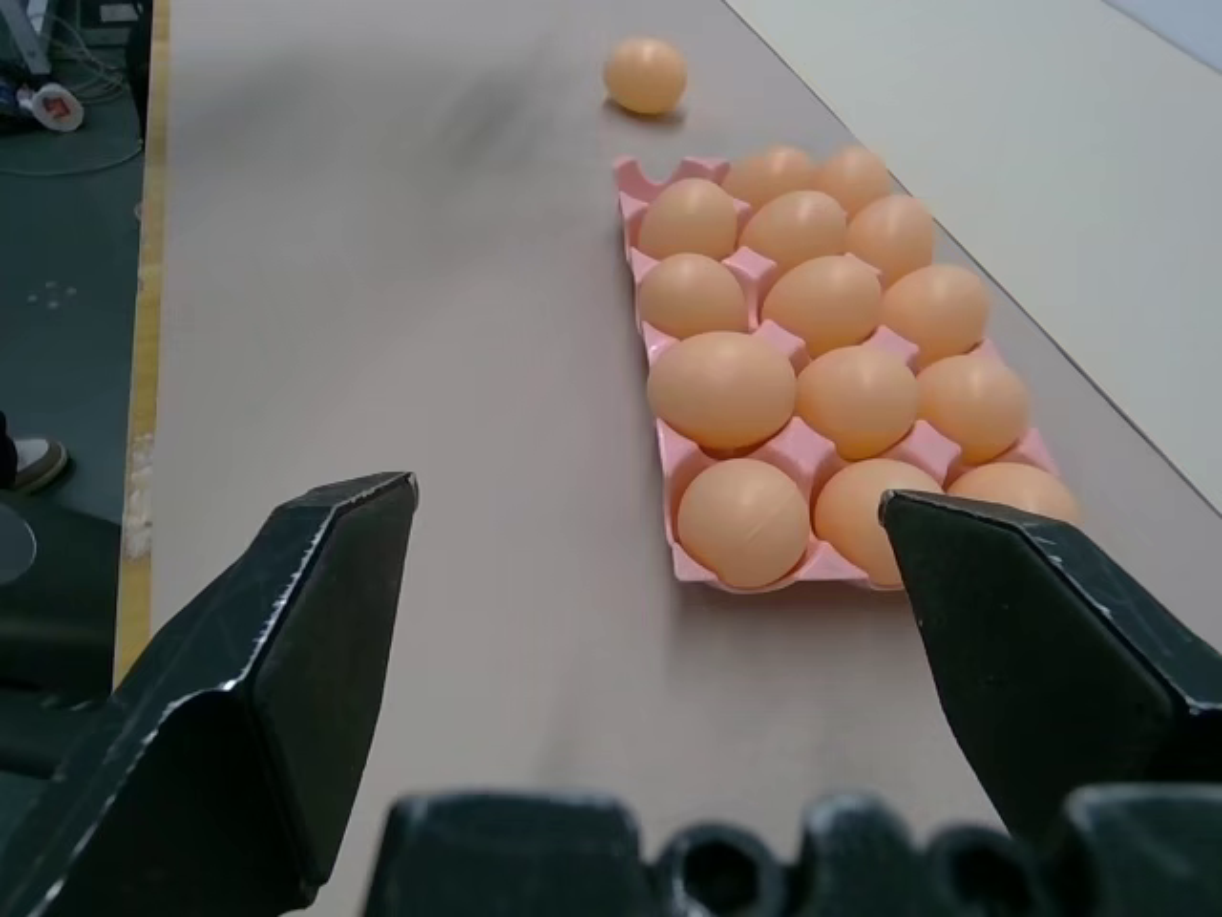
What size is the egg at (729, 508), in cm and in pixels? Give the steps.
Actual size ≈ 3.9 cm
Edge pixels: (694, 480), (796, 562)
Size in pixels = sqrt((796 - 694)^2 + (562 - 480)^2) = 131 px
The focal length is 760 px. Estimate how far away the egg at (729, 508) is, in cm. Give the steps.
Distance from the camera = focal length * actual size / size in pixels = 760 * 3.9 / 131 = 22.6 cm
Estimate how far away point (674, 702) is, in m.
0.216
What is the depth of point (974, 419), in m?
0.255
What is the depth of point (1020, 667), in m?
0.073
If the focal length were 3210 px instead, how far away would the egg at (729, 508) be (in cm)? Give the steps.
Distance from the camera = focal length * actual size / size in pixels = 3210 * 3.9 / 131 = 95.6 cm
